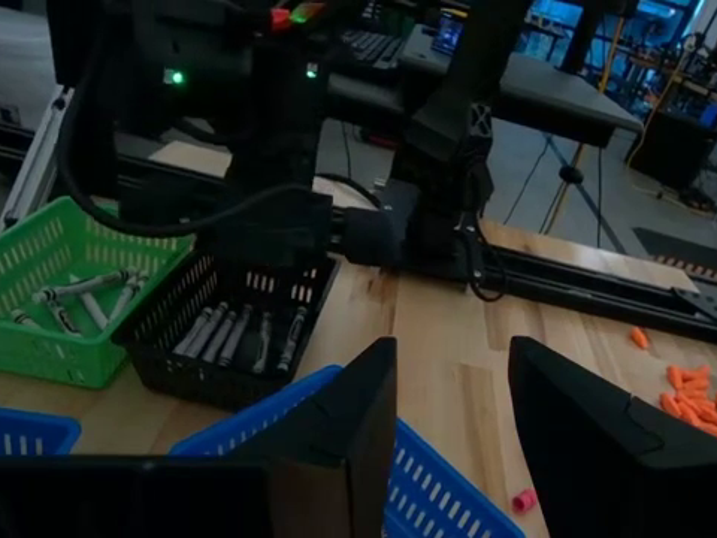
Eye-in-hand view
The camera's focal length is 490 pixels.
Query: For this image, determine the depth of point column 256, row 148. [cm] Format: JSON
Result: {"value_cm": 30.3}
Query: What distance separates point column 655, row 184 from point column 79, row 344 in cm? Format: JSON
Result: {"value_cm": 449.1}
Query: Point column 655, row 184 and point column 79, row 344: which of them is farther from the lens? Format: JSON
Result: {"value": "point column 655, row 184"}
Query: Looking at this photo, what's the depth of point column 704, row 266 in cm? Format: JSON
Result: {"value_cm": 274.5}
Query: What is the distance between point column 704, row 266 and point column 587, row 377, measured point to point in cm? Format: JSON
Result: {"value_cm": 337.7}
